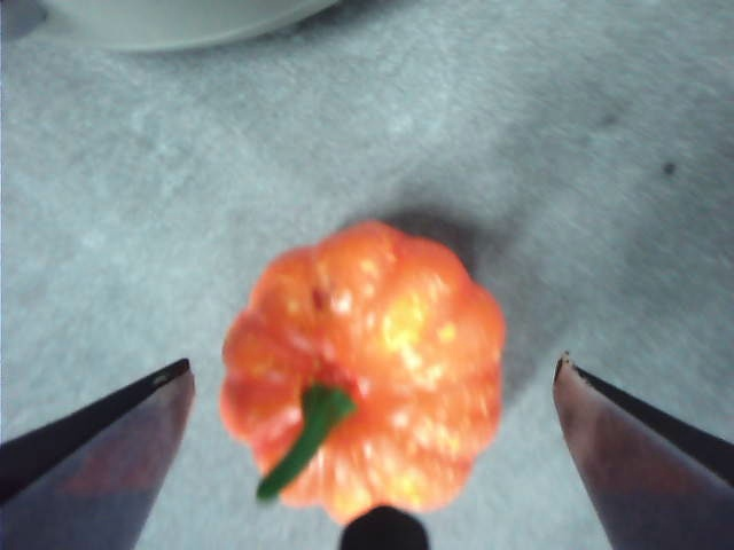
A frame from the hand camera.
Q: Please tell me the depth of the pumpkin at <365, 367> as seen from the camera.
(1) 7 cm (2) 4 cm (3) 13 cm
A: 3
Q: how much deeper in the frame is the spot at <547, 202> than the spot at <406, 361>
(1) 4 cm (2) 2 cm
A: 1
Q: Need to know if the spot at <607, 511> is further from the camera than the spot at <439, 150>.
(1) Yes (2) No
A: 2
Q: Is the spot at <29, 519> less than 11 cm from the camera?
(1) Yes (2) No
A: 1
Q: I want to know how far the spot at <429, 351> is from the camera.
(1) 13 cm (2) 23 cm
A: 1
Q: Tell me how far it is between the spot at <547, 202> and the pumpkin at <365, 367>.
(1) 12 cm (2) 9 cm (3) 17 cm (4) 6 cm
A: 2
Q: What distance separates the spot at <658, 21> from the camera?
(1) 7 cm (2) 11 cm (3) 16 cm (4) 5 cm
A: 3
